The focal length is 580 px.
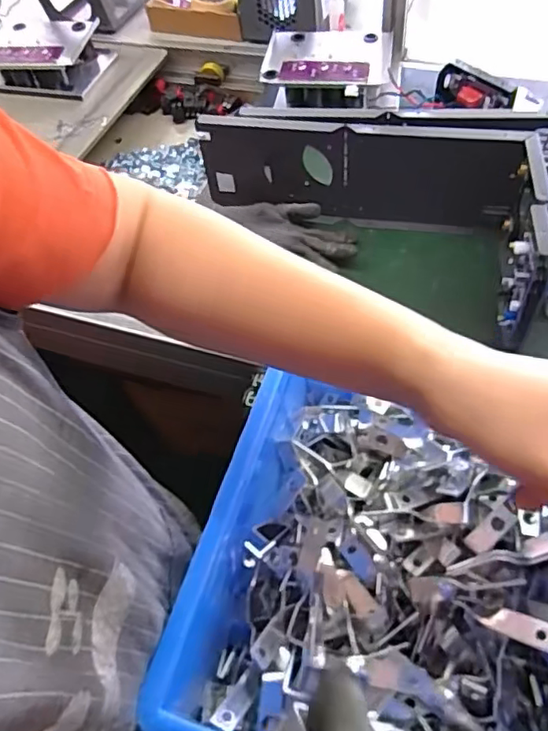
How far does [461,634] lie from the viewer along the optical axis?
1.475 feet

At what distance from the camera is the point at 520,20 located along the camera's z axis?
1.116 metres

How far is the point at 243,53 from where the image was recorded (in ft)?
3.284

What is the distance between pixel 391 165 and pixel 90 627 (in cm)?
56.0

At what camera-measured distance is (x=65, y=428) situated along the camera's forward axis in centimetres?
31.1

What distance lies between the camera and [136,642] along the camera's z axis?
1.223 ft

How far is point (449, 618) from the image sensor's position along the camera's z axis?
1.499 feet

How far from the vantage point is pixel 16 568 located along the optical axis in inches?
10.27

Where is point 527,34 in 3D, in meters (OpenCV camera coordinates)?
(0.538, -0.714, 1.117)

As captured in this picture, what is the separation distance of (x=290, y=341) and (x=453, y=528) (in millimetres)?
236

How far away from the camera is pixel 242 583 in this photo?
1.592ft

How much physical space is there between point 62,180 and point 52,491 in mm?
147

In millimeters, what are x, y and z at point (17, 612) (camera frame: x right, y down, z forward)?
(-105, 93, 263)

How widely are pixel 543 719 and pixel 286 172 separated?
0.588 meters

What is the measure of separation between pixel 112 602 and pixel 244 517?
16.3 centimetres

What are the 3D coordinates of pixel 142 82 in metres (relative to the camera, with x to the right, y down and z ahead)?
(-0.254, -0.553, 1.026)

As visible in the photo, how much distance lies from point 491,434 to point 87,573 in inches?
8.05

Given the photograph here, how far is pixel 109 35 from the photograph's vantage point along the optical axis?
3.458ft
